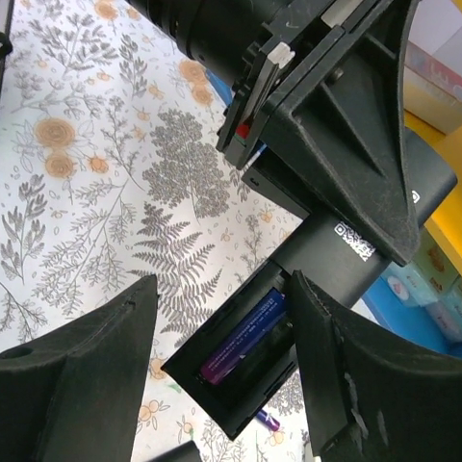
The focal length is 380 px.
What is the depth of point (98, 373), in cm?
8.2
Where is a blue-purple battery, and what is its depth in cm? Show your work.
Location: (268, 313)
Edges: (205, 379), (283, 296)
Apparent size = sqrt((283 - 205)^2 + (379 - 296)^2) = 114 px
Physical size ≈ 4.2 cm
Distance from the camera = focal length * physical size / apparent size = 380 * 4.2 / 114 = 14.0 cm
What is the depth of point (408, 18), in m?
0.155
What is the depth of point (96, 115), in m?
0.431
